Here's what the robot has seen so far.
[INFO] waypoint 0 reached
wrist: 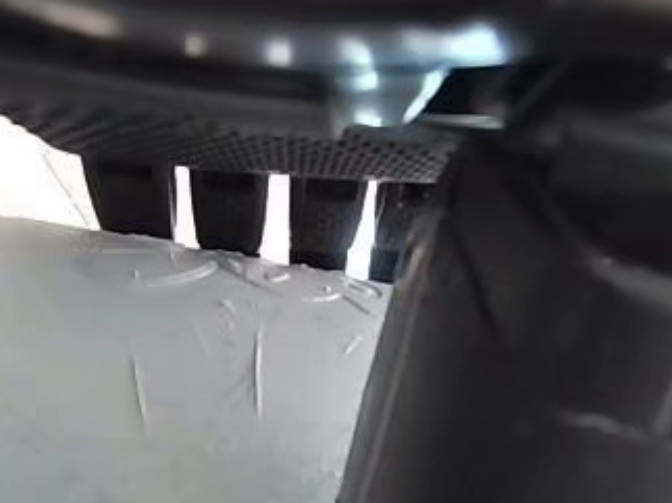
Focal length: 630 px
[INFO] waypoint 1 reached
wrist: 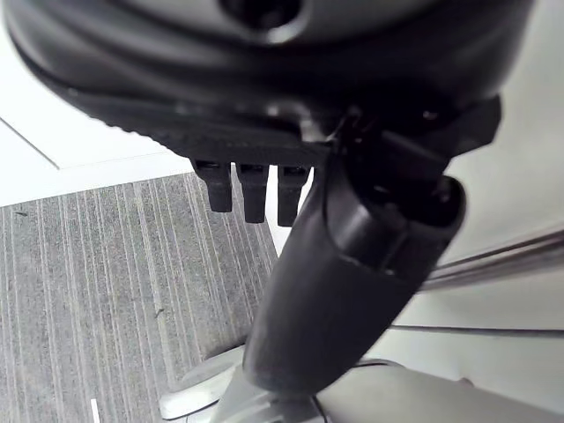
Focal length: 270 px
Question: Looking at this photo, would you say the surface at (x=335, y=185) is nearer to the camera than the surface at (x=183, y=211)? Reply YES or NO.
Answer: YES

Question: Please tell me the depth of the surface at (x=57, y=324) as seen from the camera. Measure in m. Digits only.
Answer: 0.604

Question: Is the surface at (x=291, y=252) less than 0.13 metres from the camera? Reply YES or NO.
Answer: YES

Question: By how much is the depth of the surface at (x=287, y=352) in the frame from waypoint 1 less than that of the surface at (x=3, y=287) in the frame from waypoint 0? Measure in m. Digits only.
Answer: 0.027

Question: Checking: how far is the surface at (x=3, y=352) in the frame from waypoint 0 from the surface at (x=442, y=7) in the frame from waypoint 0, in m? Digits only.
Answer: 0.082

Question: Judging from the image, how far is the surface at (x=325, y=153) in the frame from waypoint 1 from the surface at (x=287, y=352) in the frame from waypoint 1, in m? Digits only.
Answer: 0.053

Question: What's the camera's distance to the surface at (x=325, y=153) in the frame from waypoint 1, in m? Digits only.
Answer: 0.063

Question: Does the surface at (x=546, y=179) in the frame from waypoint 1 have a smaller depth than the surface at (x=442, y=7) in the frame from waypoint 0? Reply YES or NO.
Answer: NO

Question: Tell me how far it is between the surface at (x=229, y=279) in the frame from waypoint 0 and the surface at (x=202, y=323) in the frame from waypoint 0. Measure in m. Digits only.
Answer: 0.009

